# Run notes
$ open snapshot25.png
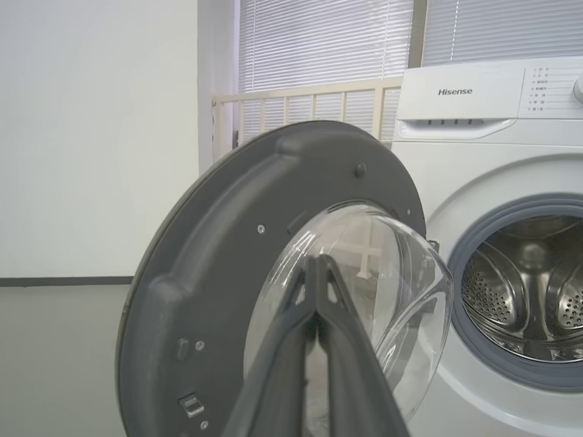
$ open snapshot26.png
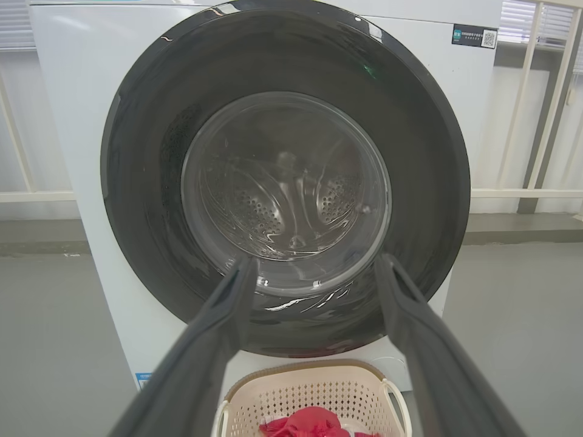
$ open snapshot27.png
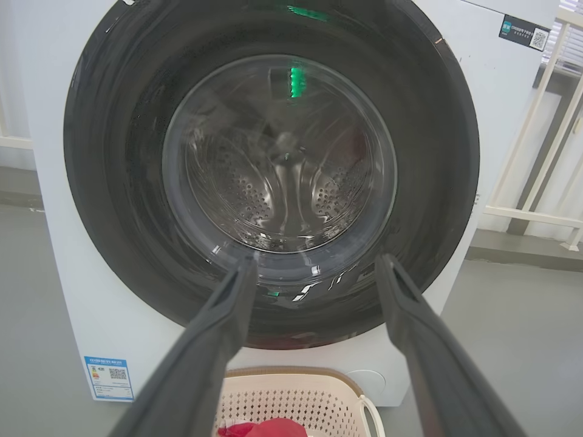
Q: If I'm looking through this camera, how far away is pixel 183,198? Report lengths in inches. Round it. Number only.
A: 17
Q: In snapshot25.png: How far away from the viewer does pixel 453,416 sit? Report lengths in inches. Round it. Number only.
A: 21
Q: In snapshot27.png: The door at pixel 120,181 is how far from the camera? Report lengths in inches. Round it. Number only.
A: 15
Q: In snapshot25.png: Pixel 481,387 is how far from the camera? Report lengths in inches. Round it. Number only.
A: 20
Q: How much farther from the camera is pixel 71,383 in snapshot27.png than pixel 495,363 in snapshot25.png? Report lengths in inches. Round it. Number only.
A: 5
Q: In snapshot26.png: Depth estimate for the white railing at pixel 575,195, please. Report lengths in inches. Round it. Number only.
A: 57
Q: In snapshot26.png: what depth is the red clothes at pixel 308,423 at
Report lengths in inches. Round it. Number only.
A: 17
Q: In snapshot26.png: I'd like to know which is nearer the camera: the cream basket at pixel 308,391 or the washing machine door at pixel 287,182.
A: washing machine door
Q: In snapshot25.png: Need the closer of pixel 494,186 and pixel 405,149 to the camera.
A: pixel 494,186
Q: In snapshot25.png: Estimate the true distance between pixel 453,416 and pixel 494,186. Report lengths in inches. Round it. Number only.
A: 18
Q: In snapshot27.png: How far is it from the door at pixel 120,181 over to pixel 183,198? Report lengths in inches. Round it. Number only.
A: 3
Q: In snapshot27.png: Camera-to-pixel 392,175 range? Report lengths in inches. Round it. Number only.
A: 15
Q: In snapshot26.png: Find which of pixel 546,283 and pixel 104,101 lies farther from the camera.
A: pixel 546,283
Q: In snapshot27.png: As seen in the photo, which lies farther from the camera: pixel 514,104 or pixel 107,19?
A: pixel 514,104
